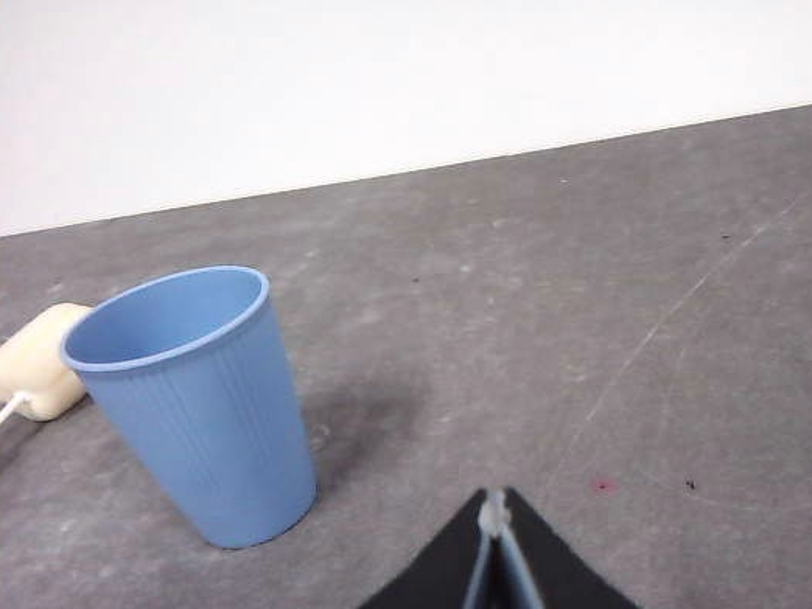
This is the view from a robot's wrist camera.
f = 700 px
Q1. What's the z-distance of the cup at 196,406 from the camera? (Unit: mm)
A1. 253 mm

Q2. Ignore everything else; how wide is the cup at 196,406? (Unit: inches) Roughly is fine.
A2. 3 in

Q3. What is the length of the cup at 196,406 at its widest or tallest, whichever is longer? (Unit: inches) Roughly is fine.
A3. 5 in

